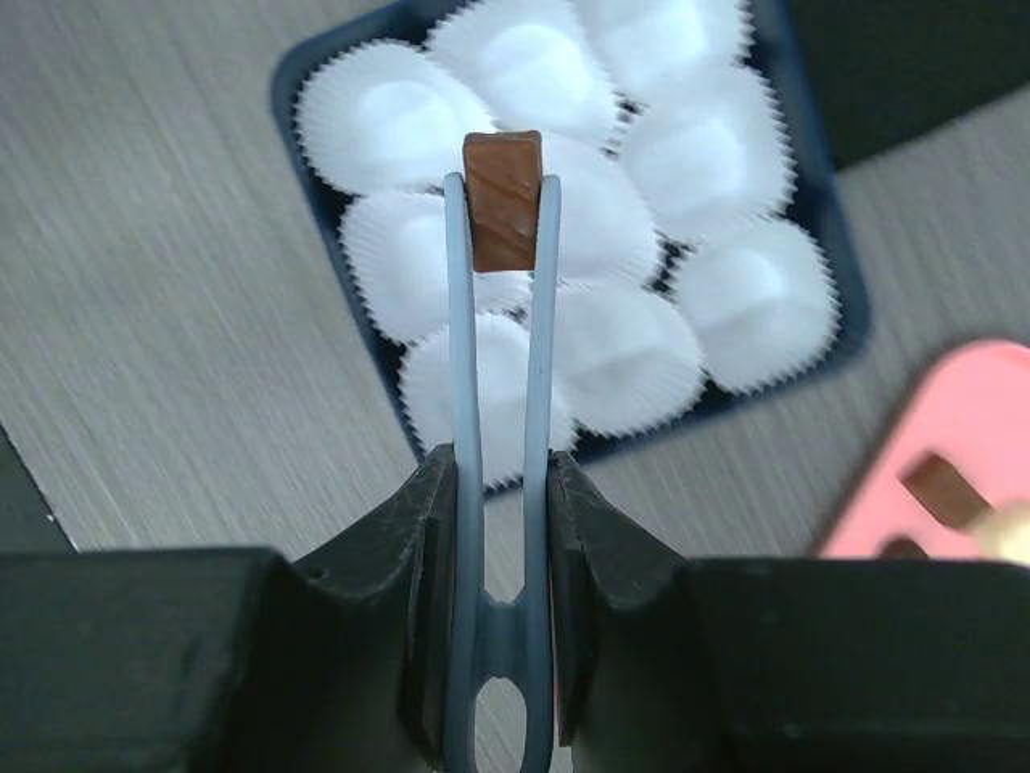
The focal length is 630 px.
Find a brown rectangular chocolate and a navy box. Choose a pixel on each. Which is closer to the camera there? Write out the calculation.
Brown rectangular chocolate: at (502, 161), depth ≈ 14.8 cm
Navy box: at (774, 60), depth ≈ 23.8 cm
Compare the depths: 14.8 < 23.8
Answer: brown rectangular chocolate
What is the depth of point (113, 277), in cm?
28.6
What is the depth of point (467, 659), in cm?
11.5
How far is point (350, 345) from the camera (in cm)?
29.1
